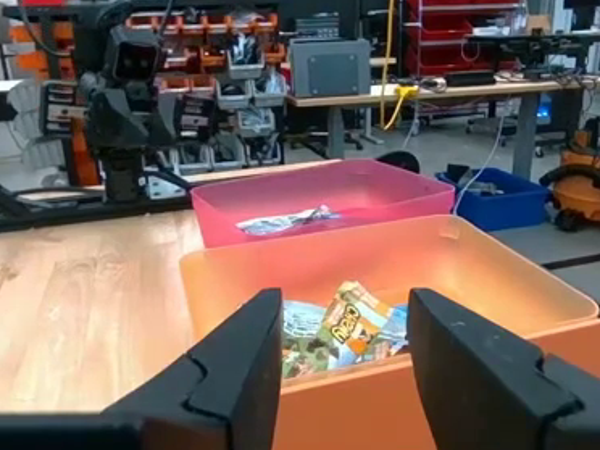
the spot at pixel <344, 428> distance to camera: 19 cm
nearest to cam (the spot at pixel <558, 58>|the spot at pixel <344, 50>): the spot at pixel <344, 50>
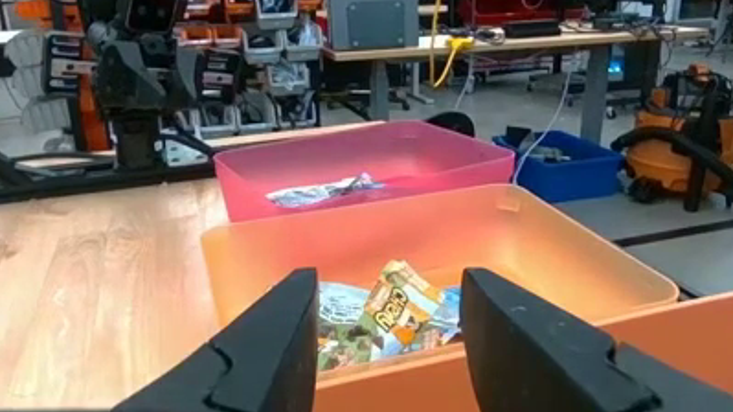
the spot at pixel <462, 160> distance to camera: 61 cm
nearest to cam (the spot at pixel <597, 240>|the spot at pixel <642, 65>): the spot at pixel <597, 240>
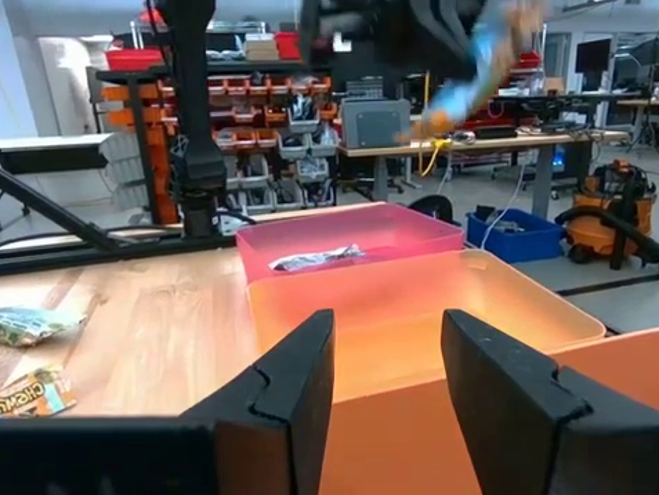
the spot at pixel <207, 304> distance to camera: 55 cm
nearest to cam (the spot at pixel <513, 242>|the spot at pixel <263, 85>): the spot at pixel <263, 85>
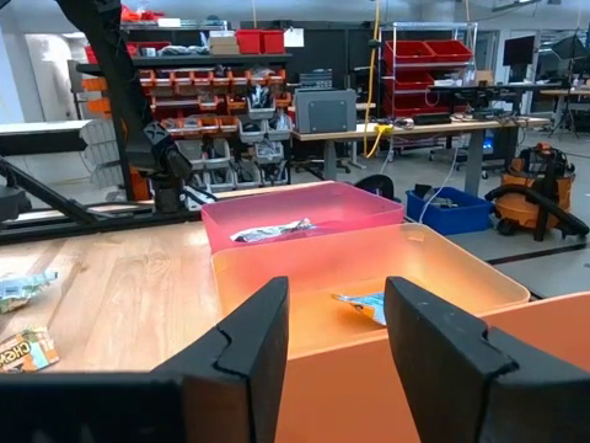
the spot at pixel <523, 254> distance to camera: 238 cm
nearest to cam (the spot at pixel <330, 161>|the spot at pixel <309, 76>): the spot at pixel <330, 161>
